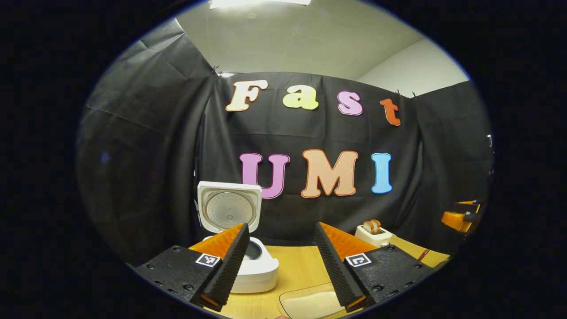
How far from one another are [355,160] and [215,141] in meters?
0.862

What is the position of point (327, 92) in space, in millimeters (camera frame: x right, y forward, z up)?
(303, 832, 536)

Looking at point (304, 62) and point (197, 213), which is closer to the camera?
point (197, 213)

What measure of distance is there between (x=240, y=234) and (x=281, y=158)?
674 mm

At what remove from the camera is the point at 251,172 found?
0.798m

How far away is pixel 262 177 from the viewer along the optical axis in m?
0.788

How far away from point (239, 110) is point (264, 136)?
0.953 feet

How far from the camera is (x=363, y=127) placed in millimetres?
784

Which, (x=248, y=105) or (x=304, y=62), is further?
(x=304, y=62)

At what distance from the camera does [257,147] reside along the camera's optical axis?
2.666 feet

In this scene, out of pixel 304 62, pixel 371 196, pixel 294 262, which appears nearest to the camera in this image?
pixel 294 262

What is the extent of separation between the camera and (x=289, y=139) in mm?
793

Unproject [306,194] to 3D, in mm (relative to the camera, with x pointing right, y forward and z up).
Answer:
(127, 753, -203)

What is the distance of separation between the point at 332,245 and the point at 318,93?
3.204ft

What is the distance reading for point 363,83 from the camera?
0.833 meters

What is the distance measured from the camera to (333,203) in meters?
0.761

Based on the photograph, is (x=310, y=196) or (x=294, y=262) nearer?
(x=294, y=262)

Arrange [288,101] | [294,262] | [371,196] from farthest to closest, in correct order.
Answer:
1. [288,101]
2. [371,196]
3. [294,262]

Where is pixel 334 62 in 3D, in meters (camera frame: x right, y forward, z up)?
(0.739, 1.462, 1.619)

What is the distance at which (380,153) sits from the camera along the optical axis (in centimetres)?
76.6

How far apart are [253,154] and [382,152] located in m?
0.835

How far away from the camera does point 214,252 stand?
0.256 ft

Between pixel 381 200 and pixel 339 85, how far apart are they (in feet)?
3.081
